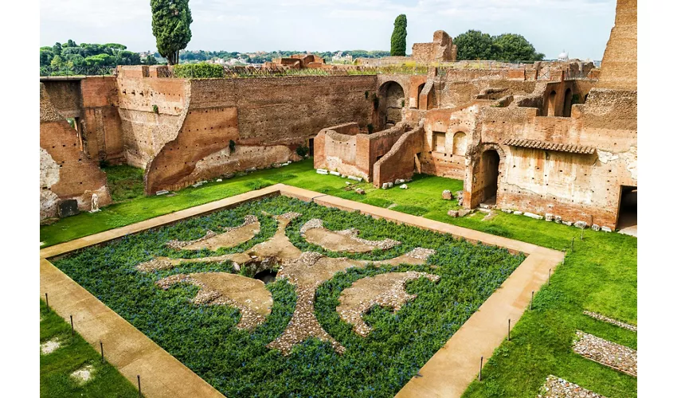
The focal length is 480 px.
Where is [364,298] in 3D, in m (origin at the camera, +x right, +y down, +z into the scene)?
(0.63, 2.42, 11.69)

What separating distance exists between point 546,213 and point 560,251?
3005 mm

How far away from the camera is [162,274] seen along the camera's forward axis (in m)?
13.0

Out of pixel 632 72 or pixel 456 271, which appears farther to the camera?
pixel 632 72

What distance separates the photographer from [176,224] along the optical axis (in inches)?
663

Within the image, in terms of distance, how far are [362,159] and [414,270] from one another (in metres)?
9.91

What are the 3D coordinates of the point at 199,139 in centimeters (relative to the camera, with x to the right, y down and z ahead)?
(-633, -270, 2195)

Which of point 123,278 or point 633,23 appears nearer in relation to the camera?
point 123,278

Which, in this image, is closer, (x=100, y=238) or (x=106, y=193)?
(x=100, y=238)

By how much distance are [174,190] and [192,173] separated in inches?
51.2

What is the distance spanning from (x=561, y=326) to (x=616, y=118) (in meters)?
7.89

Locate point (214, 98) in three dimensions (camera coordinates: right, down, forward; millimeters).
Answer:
(-5778, -4701, 22484)

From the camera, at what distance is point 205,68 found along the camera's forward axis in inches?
901

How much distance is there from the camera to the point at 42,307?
10.9 metres

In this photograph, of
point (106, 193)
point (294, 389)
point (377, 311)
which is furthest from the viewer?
point (106, 193)

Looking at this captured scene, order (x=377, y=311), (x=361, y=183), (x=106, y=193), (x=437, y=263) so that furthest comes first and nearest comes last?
(x=361, y=183) → (x=106, y=193) → (x=437, y=263) → (x=377, y=311)

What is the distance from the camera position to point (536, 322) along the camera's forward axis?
412 inches

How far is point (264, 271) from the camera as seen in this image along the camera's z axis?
14.2m

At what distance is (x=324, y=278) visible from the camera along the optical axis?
42.1 feet

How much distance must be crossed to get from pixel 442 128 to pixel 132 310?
16078mm

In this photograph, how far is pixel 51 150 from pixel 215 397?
12.9m

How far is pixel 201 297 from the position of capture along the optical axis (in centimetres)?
1178

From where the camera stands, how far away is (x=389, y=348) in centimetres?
971
